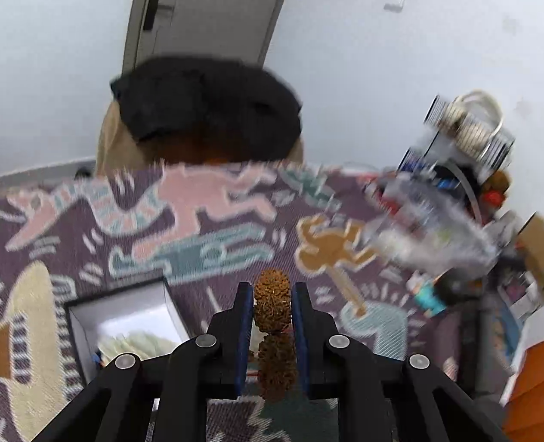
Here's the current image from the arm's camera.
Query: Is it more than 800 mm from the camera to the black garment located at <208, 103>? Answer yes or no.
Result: no
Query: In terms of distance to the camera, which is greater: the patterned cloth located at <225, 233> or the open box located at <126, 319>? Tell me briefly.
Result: The patterned cloth is the farther one.
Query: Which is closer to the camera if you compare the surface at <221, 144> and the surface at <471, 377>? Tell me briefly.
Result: the surface at <471, 377>
